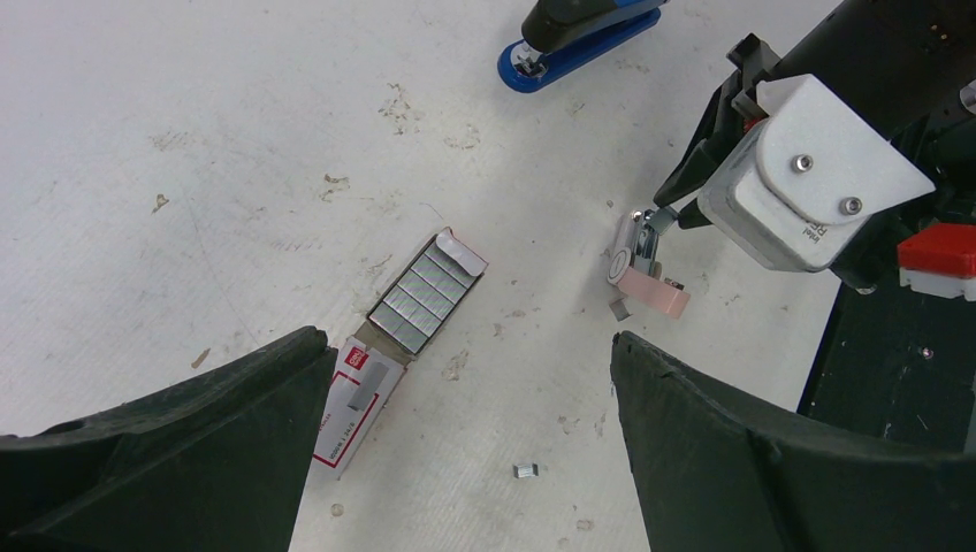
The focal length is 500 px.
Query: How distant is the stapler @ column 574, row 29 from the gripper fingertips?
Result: From the fingertips, the distance to the stapler @ column 574, row 29 comes to 0.247 m.
